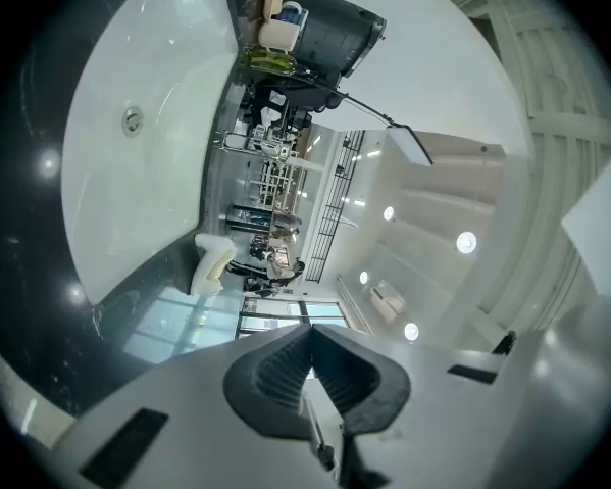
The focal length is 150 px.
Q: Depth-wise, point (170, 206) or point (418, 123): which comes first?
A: point (170, 206)
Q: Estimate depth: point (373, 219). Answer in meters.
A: 6.61
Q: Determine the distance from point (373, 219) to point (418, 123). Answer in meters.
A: 4.83
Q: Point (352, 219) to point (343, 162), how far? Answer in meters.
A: 2.55
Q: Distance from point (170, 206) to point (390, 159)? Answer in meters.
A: 7.50
